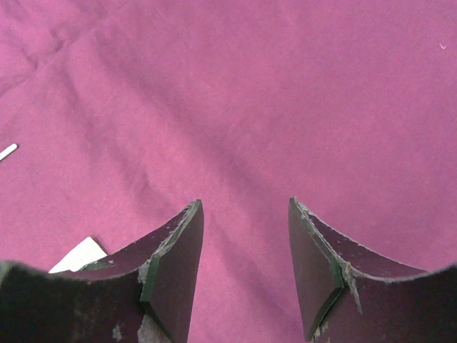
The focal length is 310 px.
The cloth located at column 360, row 106 is at a depth of 0.248 metres.
The arm's lateral step to align the jaws with the cloth located at column 360, row 106 is 0.091 metres right.
